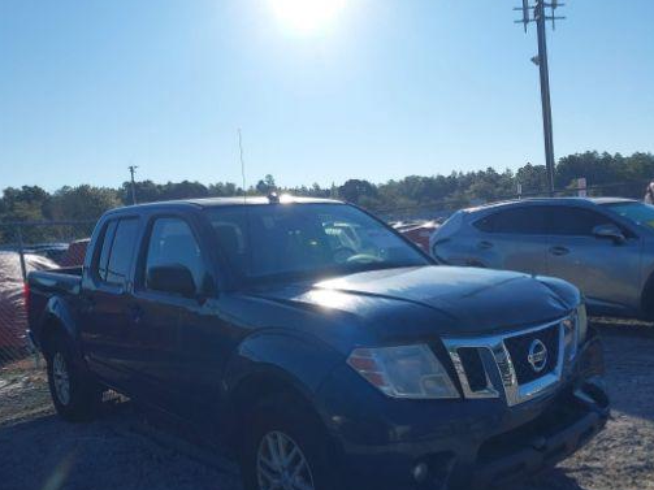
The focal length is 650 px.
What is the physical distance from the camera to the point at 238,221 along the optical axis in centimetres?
425

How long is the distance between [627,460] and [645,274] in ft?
12.0

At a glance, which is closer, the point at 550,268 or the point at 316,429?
the point at 316,429

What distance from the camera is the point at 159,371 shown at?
4.30 m

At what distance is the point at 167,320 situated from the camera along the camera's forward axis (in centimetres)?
417

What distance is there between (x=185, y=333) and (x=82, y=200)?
178 ft

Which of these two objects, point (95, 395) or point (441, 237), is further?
point (441, 237)

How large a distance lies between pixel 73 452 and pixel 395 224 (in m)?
14.7

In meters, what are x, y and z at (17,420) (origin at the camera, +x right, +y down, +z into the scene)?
(-3.12, 1.77, 6.46)

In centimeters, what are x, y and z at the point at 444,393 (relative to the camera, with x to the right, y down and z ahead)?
(52, 66, 292)

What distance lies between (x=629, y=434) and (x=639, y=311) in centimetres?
317

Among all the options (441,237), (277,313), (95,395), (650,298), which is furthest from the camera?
(441,237)

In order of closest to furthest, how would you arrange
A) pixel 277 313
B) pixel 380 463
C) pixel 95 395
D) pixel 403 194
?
pixel 380 463, pixel 277 313, pixel 95 395, pixel 403 194

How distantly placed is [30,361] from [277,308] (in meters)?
7.34

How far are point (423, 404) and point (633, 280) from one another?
18.2 ft

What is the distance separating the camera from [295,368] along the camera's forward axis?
309cm

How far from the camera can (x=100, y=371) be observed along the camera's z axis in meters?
5.24

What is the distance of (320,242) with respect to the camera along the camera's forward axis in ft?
14.3

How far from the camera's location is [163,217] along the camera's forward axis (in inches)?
180

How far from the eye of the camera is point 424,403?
2.87 meters

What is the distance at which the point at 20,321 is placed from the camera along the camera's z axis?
9491mm

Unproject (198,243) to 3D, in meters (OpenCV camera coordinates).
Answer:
(-0.81, -0.01, 4.07)
